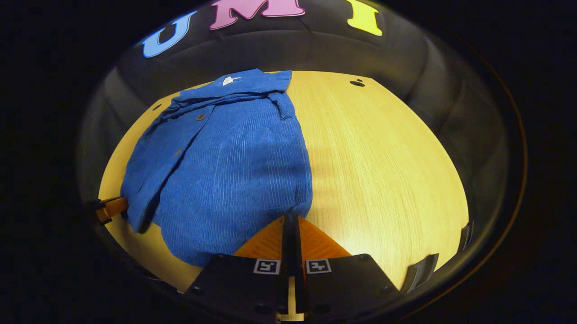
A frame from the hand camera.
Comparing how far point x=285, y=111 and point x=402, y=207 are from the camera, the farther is point x=285, y=111.
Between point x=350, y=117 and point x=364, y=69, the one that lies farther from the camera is point x=364, y=69.
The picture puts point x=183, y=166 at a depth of eighteen centimetres.
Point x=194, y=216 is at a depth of thirteen centimetres.
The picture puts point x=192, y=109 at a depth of twenty-seven centimetres.
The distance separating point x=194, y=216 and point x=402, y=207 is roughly twenty-five centimetres.
